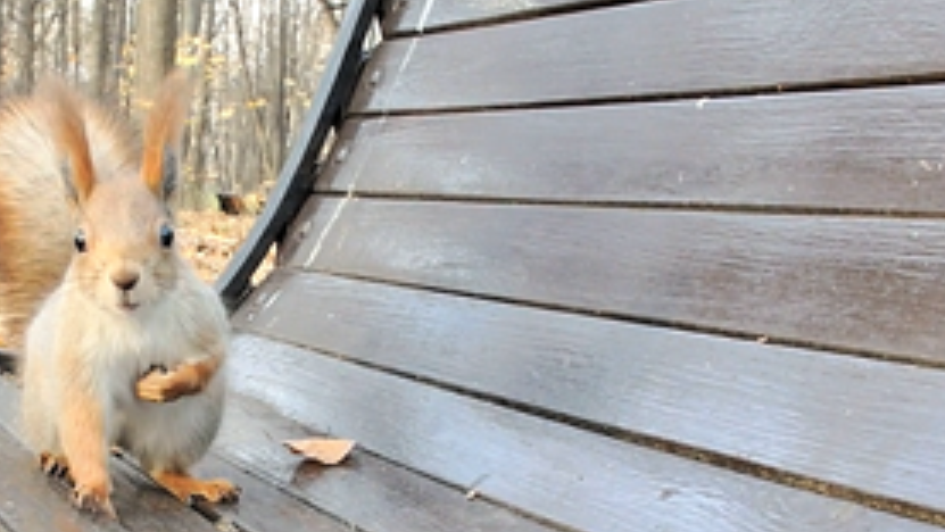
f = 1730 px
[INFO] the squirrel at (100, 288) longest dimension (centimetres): 20.0
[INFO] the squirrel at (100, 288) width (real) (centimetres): 8.8
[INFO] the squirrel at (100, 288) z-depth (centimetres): 76.2
